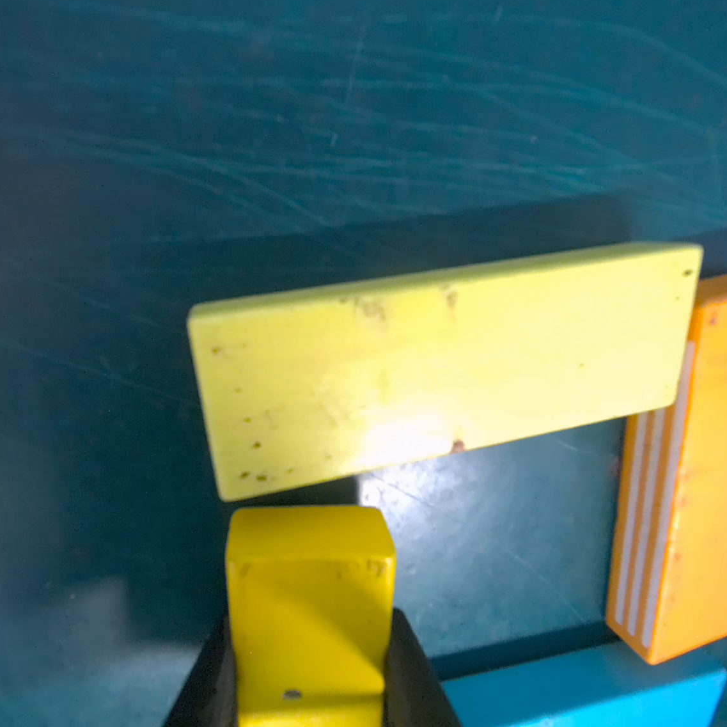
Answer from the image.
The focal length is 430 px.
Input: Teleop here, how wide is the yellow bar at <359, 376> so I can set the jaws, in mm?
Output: 29
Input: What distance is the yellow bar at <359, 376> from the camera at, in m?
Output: 0.070
